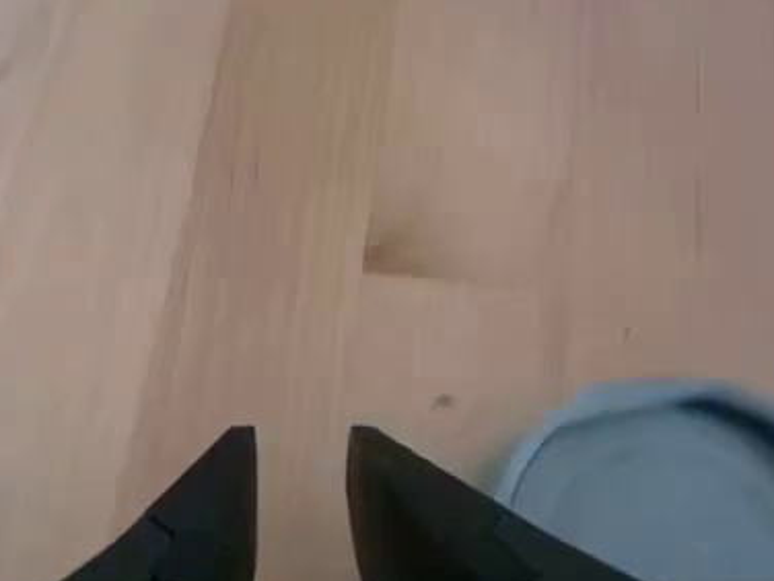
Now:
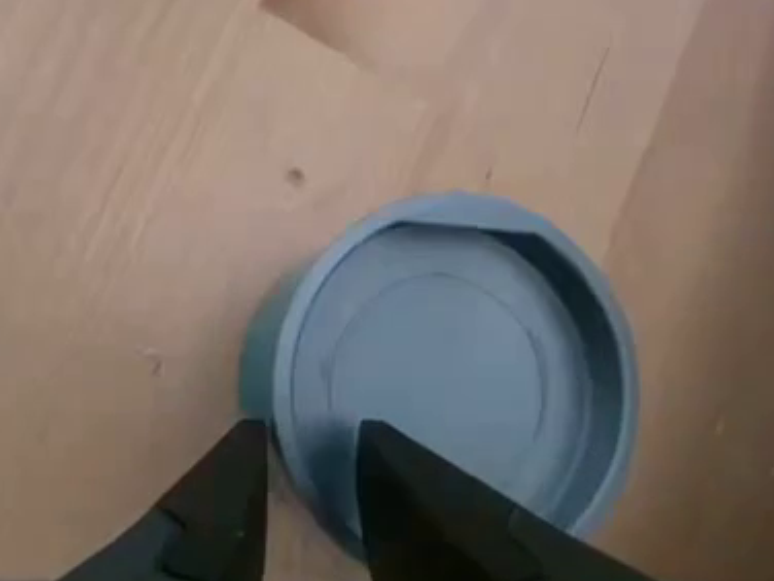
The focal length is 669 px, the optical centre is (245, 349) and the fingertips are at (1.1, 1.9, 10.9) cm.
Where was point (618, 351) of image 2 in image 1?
out of view
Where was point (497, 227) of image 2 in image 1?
[667, 401]
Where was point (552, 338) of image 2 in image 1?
out of view
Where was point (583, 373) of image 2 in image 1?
out of view
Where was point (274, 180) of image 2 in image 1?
[427, 410]
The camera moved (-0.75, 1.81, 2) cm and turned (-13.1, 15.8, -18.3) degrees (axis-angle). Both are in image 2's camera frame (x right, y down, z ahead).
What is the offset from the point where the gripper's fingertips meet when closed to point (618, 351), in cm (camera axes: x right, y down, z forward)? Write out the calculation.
In image 1: out of view, so can't triangulate
Estimated depth ≈ 11.8 cm
Right of the camera = (x - centre x) × depth / focal length = (618 - 245) × 11.8 / 669 = 6.6 cm
Down from the camera = (y - centre y) × depth / focal length = (351 - 349) × 11.8 / 669 = 0.0 cm
Offset = (right, down, depth) - fingertips = (6.6, 0.0, 11.8) - (1.1, 1.9, 10.9) = (5.5, -1.9, 0.9) cm
Between the fingers? no
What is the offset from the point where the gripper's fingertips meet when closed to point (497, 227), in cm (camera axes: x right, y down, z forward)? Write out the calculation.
In image 1: (667, 401)
Lens distortion: small
Corrected for the turn = (667, 401) rotated by (13.1, -15.8, 18.3) degrees = (433, 339)
Shift in y = 339 - 227 = 112 px
Pixels from centre = 339 - 349 = -10 px
Depth = (focal length × move down - pixels from centre × move ahead) / shift = (669 × 1.81 - (-10) × 2) / 112 = (1210.89 - (-20)) / 112 = 1230.89 / 112 = 11.0 cm
Right of the camera = (x - centre x) × depth / focal length = (497 - 245) × 11.0 / 669 = 4.1 cm
Down from the camera = (y - centre y) × depth / focal length = (227 - 349) × 11.0 / 669 = -2.0 cm
Offset = (right, down, depth) - fingertips = (4.1, -2.0, 11.0) - (1.1, 1.9, 10.9) = (3.0, -3.9, 0.1) cm
Between the fingers? no
